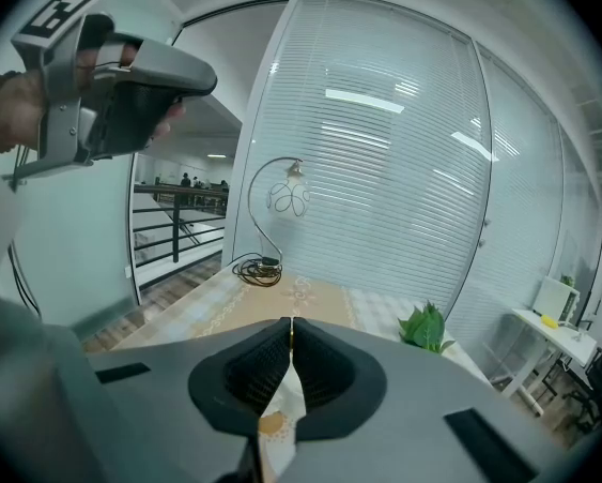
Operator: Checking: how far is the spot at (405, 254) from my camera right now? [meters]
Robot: 0.579 meters.
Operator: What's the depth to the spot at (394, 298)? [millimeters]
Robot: 587 millimeters.
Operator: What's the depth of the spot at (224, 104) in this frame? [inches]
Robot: 57.3 inches.
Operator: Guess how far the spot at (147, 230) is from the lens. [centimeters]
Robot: 116.7 centimeters.
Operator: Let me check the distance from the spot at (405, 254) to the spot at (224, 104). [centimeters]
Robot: 232.0 centimeters.
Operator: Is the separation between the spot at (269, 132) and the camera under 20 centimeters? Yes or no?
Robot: No.
